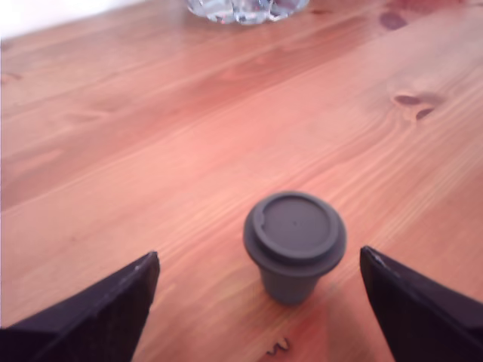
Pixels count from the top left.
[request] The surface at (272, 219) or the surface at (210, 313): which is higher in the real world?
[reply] The surface at (272, 219).
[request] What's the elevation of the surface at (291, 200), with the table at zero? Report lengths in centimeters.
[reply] Approximately 4.0 cm.
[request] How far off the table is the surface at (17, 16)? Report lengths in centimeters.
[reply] Approximately 1.8 cm.
